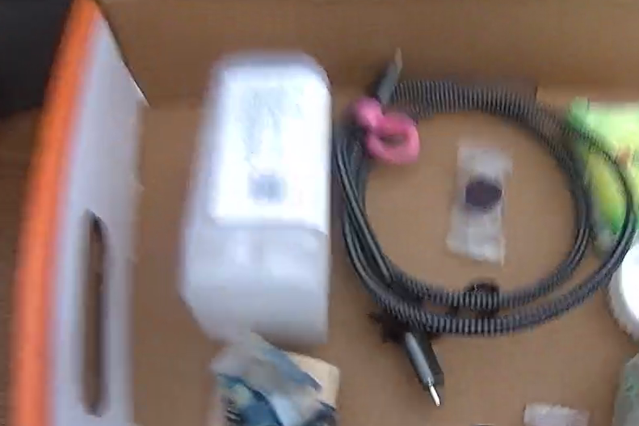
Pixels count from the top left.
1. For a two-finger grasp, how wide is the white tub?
4.3 cm
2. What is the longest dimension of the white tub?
9.3 cm
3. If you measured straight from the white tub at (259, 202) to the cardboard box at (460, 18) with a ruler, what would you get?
12.4 cm
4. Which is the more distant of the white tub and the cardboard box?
the cardboard box
